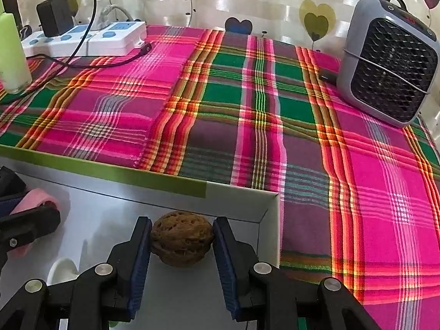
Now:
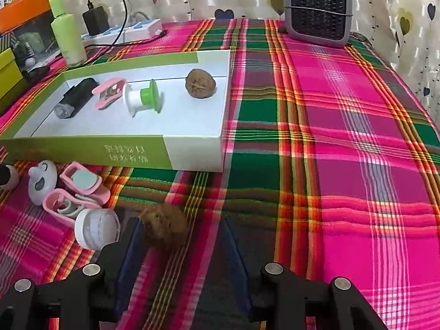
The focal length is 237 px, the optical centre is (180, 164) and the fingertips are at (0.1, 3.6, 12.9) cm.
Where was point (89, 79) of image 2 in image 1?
[11, 172]
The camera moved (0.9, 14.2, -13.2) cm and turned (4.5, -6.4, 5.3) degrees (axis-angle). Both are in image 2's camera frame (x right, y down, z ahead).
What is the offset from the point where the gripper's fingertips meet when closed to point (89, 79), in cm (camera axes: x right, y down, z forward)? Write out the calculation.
Match in image 1: (11, 172)
Lens distortion: too large to triangulate
Depth by eye ≈ 28.7 cm
Right of the camera ≈ -12.1 cm
Down from the camera ≈ -11.4 cm
From the fingertips = (right, down, depth) - fingertips = (-12.1, -11.4, 28.7) - (0.1, 3.6, 12.9) = (-12.2, -15.0, 15.8) cm
If I closed now, would that point be between the fingertips? no
